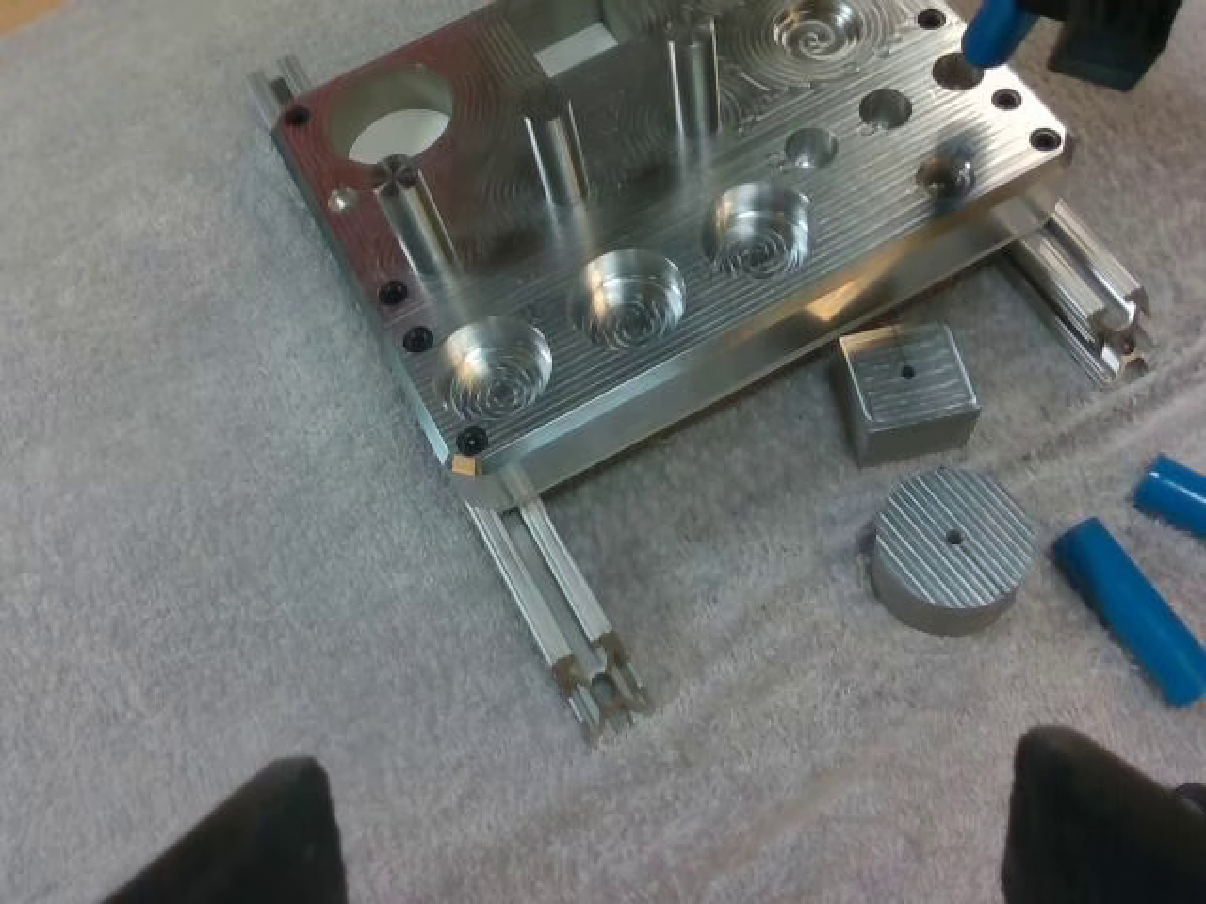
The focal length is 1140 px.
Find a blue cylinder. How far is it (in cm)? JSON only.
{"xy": [1090, 556], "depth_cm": 37.9}
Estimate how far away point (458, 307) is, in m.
0.397
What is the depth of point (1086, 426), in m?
0.413
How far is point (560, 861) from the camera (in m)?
0.370
